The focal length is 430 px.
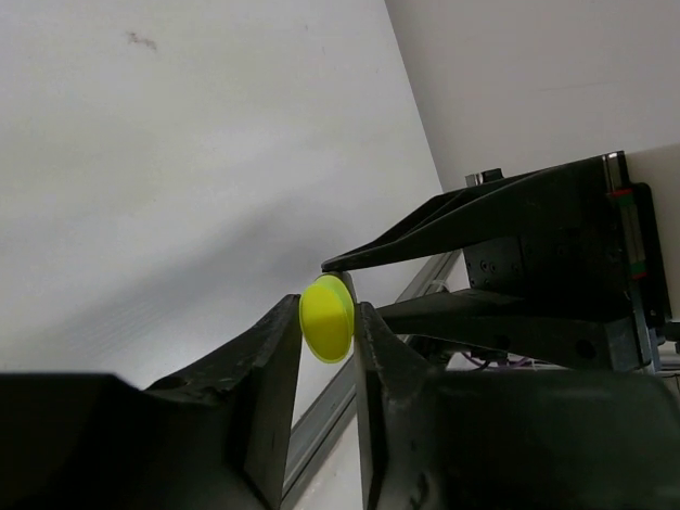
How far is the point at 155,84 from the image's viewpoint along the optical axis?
365 millimetres

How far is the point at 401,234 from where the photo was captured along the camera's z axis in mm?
223

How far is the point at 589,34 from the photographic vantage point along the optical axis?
0.684m

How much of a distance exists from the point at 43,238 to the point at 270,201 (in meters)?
0.220

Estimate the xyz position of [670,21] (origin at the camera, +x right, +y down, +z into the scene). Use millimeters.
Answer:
(492, -347, 628)

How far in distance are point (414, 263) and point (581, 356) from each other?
57.1 centimetres

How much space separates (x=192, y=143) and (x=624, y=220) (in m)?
0.348

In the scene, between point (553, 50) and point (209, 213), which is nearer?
point (209, 213)

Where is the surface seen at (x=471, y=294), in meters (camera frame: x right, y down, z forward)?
(0.066, 0.020, 0.213)

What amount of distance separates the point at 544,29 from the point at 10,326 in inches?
32.60

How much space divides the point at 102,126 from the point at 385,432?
35.0 cm

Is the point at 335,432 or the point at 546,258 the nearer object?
the point at 546,258

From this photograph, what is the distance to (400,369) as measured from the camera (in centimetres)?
8.3

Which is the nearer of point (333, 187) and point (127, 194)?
point (127, 194)

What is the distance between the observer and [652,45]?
65.0 centimetres

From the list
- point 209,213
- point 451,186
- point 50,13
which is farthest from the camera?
point 451,186

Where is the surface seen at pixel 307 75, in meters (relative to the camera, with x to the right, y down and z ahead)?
(-0.041, -0.230, 0.546)

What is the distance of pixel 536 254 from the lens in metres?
0.178

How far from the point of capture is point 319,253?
51.2 centimetres

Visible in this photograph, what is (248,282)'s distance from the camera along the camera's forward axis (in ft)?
1.367

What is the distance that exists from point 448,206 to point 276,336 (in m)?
0.135

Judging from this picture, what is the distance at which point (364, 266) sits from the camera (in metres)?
0.197

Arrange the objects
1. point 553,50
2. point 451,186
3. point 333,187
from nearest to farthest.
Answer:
1. point 333,187
2. point 553,50
3. point 451,186
